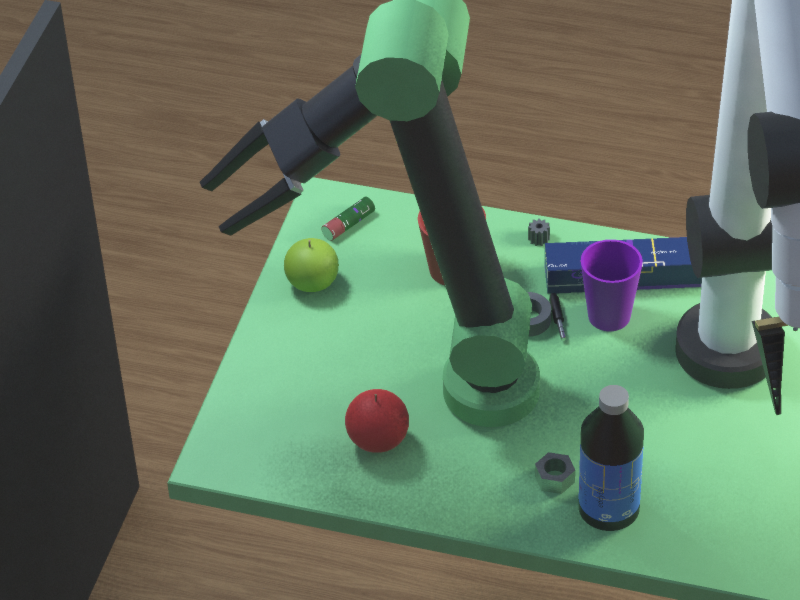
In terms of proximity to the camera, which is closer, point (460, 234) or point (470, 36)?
point (460, 234)

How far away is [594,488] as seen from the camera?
102.72 inches

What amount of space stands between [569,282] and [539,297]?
0.04 meters

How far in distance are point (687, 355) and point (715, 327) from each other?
0.05 metres

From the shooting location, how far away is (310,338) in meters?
2.86

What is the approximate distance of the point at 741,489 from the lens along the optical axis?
8.808 feet

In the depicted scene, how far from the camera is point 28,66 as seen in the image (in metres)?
2.91

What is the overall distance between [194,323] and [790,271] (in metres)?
1.65

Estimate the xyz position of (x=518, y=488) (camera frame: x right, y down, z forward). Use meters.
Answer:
(0.128, 0.204, 2.695)

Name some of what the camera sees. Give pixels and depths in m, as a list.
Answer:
- plug (557, 314): 2.860 m
- nut (555, 465): 2.705 m

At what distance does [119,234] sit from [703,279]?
1.48 m

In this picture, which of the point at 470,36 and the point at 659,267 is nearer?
the point at 659,267

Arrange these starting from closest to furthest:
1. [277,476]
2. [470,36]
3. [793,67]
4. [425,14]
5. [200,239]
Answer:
[793,67] → [425,14] → [277,476] → [200,239] → [470,36]

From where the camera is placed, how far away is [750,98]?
2482 mm

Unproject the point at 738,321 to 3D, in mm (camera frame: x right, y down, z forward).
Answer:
(372, 24, 2739)

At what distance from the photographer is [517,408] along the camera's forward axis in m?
2.74

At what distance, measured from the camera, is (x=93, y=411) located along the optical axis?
335.7cm

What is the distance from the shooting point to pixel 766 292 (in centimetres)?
289.1
